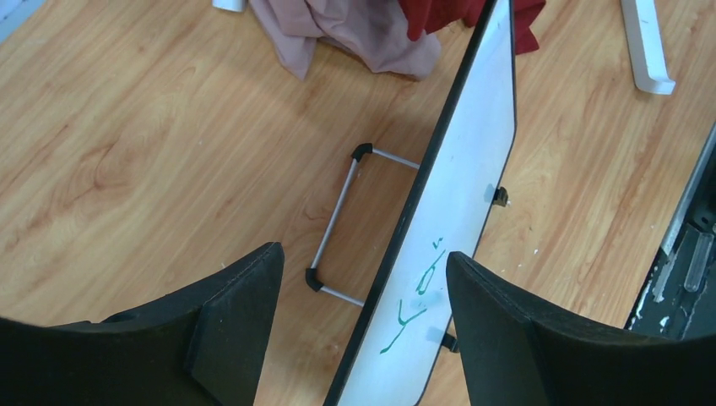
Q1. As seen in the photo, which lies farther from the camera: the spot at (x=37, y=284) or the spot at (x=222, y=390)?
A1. spot at (x=37, y=284)

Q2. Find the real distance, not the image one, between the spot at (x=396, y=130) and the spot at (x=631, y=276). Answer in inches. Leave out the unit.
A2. 12.9

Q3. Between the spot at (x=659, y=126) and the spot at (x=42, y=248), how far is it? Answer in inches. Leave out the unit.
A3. 27.7

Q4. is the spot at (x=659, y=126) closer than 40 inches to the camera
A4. yes

